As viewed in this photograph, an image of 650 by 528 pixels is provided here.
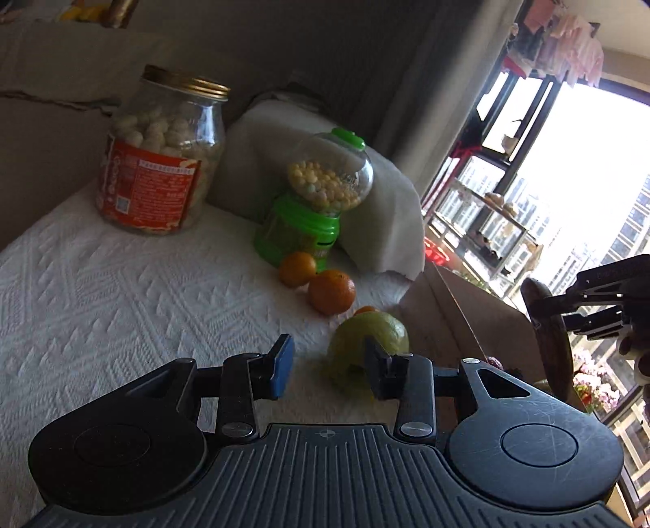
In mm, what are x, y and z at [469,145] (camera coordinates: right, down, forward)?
(715, -618, 1318)

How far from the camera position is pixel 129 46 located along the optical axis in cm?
58.8

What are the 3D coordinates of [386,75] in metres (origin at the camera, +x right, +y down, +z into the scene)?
(0.144, -0.467, 0.618)

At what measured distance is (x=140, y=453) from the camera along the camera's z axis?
0.154 ft

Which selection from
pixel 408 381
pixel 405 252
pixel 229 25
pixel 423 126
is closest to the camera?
pixel 408 381

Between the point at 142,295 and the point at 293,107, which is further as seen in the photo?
the point at 293,107

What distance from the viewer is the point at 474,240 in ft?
6.614

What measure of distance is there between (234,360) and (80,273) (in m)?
0.163

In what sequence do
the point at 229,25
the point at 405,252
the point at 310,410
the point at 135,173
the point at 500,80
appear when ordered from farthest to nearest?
the point at 500,80, the point at 229,25, the point at 405,252, the point at 135,173, the point at 310,410

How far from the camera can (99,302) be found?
0.159 m

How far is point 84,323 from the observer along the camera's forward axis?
14.1 cm

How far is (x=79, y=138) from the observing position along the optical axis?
43.4 cm

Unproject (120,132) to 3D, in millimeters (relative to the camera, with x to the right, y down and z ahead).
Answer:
(-170, -113, 191)

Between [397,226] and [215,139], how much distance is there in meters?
0.225

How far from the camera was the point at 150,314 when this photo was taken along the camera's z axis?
17.8 centimetres

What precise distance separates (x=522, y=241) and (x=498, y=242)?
0.431 m

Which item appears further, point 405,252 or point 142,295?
point 405,252

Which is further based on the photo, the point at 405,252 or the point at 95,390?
the point at 405,252

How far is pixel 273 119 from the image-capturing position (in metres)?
0.307

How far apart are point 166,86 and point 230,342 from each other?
20.7 centimetres

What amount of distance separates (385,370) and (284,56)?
1160 millimetres

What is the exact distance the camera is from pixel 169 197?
229mm

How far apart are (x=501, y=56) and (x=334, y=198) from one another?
560 mm
